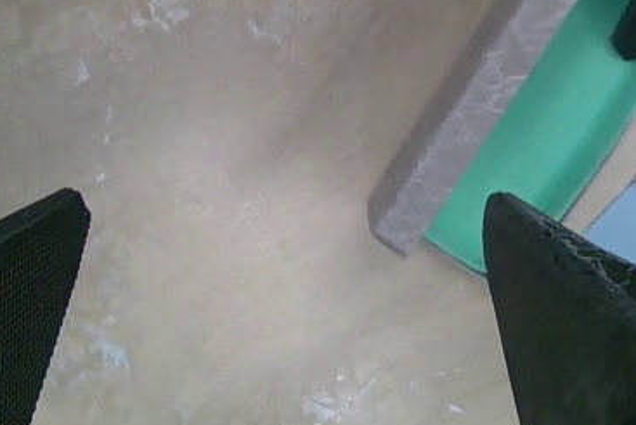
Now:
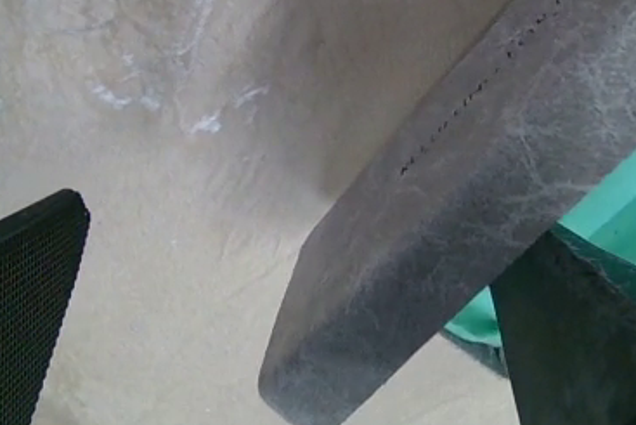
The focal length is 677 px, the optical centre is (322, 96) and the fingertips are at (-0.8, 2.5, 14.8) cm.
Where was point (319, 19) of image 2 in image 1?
[391, 19]
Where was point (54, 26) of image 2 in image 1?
out of view
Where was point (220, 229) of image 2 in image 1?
[286, 138]
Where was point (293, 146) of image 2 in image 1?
[351, 91]
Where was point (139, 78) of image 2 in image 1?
[277, 23]
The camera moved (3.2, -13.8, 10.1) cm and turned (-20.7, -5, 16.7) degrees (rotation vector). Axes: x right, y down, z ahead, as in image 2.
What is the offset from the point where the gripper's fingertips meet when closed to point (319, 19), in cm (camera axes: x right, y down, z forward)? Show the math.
Same point in image 1: (391, 19)
Lens distortion: small
Without the rotation = (391, 19) rotated by (20.7, 5, -16.7) degrees = (396, -280)
Shift in y = -280 − 19 = -299 px
Pixels from centre = -280 − 96 = -376 px
Depth = (focal length × move down − pixels from centre × move ahead) ÷ shift = (677 × (-13.8) − (-376) × 10.1) ÷ (-299) = (-9342.6 − (-3797.6)) ÷ (-299) = -5545 ÷ (-299) = 18.5 cm
Right of the camera = (x − centre x) × depth ÷ focal length = (319 − 322) × 18.5 ÷ 677 = -0.1 cm
Down from the camera = (y − centre y) × depth ÷ focal length = (19 − 96) × 18.5 ÷ 677 = -2.1 cm
From the fingertips = (right, down, depth) − fingertips = (-0.1, -2.1, 18.5) − (-0.8, 2.5, 14.8) = (0.7, -4.6, 3.7) cm
Would the fingertips close on that exact spot? no
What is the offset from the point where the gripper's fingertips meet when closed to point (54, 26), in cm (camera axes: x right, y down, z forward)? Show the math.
Same point in image 1: out of view, so can't triangulate
Depth ≈ 18.8 cm
Right of the camera = (x − centre x) × depth ÷ focal length = (54 − 322) × 18.8 ÷ 677 = -7.4 cm
Down from the camera = (y − centre y) × depth ÷ focal length = (26 − 96) × 18.8 ÷ 677 = -1.9 cm
From the fingertips = (right, down, depth) − fingertips = (-7.4, -1.9, 18.8) − (-0.8, 2.5, 14.8) = (-6.6, -4.4, 4.0) cm
Would the fingertips close on that exact spot? no
